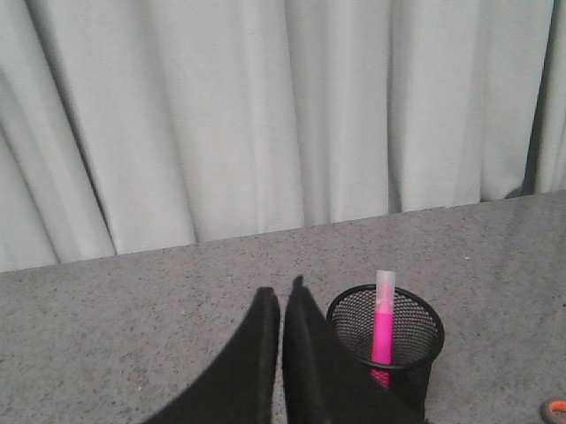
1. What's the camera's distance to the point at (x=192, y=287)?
20.8 inches
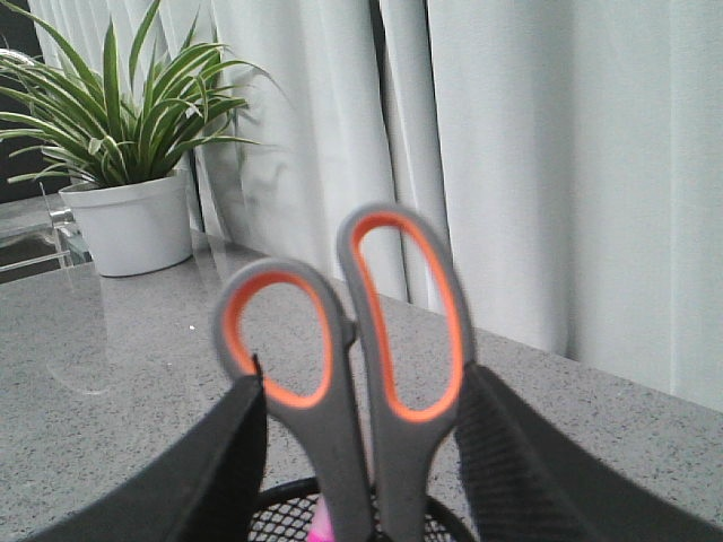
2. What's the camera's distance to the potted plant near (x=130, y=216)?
30.5 inches
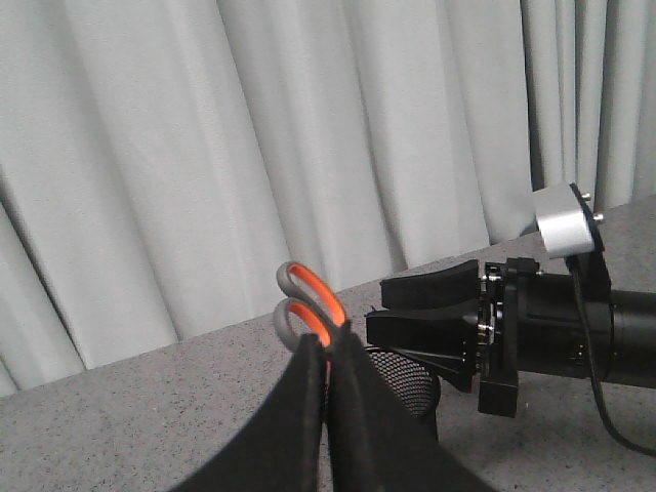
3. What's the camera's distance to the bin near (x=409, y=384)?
14.7 inches
